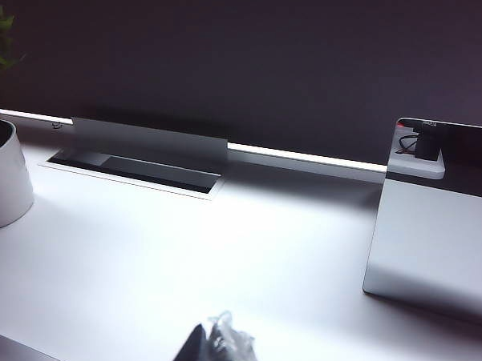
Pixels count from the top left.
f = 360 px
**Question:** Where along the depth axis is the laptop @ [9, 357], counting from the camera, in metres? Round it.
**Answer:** The laptop @ [9, 357] lies at roughly 0.42 m from the camera.

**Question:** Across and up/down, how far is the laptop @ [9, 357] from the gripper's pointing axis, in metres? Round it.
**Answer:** To line the gripper up with the laptop @ [9, 357] in its own frame, it should move 0.26 m left and 0.31 m down.

